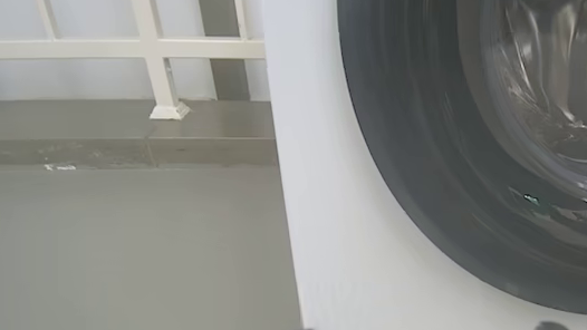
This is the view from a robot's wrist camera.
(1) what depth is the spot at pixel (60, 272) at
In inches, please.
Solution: It's roughly 40.3 in from the lens.
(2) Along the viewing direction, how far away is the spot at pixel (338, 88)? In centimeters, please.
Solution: Looks like 43.1 cm.
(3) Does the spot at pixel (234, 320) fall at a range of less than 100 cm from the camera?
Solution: Yes
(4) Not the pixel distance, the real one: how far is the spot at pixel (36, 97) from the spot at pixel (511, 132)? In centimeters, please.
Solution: 148.6 cm
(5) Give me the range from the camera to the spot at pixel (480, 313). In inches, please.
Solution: The spot at pixel (480, 313) sits about 19.6 in away.
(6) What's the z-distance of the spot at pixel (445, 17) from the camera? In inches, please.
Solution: Estimated at 15.3 in.
